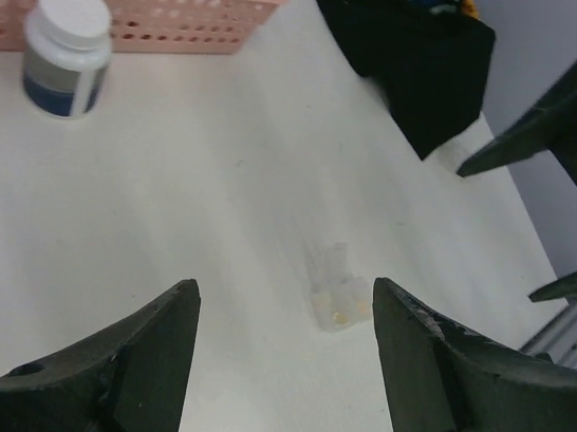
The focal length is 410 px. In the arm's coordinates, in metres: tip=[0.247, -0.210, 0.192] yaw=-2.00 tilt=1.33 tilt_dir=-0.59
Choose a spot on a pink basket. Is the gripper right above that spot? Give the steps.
Pink basket: pixel (159, 17)
Where the gripper would land: (151, 345)
Gap right in the picture ≈ -0.039 m
Gap up in the picture ≈ 0.241 m
Picture right, in the arm's axes = (cos(yaw), sin(yaw)) = (cos(-2.00), sin(-2.00)) = (-0.416, -0.909)
Picture up, in the arm's axes = (-sin(yaw), cos(yaw)) = (0.909, -0.416)
Move = gap right × picture right + gap up × picture up = -0.039 × (-0.416, -0.909) + 0.241 × (0.909, -0.416) = (0.235, -0.065) m
Target = tip + move = (0.247, -0.210) + (0.235, -0.065) = (0.482, -0.275) m
Distance to move = √(0.235² + (-0.065)²) = 0.244 m
Lined up (within 0.02 m)? 0.244 ≥ 0.02, so no
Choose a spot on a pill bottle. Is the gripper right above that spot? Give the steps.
Pill bottle: pixel (69, 51)
Where the gripper would land: (151, 345)
Gap right in the picture ≈ -0.090 m
Gap up in the picture ≈ 0.158 m
Picture right, in the arm's axes = (cos(yaw), sin(yaw)) = (cos(-2.00), sin(-2.00)) = (-0.416, -0.909)
Picture up, in the arm's axes = (-sin(yaw), cos(yaw)) = (0.909, -0.416)
Move = gap right × picture right + gap up × picture up = -0.090 × (-0.416, -0.909) + 0.158 × (0.909, -0.416) = (0.181, 0.016) m
Target = tip + move = (0.247, -0.210) + (0.181, 0.016) = (0.428, -0.194) m
Distance to move = √(0.181² + 0.016²) = 0.182 m
Lined up (within 0.02 m)? 0.182 ≥ 0.02, so no
